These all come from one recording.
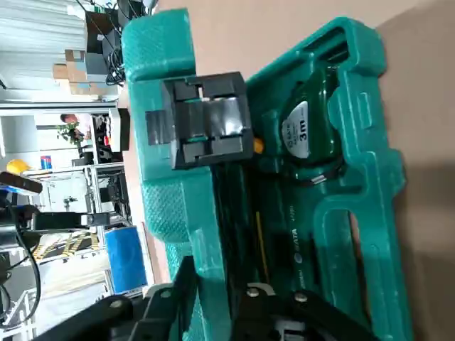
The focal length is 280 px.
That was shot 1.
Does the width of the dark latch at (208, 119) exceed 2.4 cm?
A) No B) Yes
B

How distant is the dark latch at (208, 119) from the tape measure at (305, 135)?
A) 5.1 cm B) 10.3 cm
B

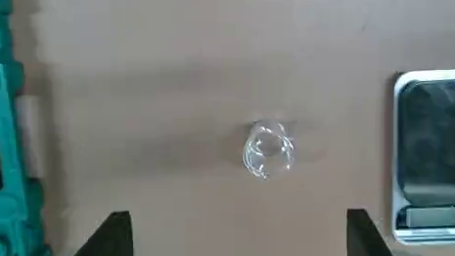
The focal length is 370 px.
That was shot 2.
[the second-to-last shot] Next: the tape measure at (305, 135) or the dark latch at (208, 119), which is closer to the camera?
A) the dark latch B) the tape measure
A

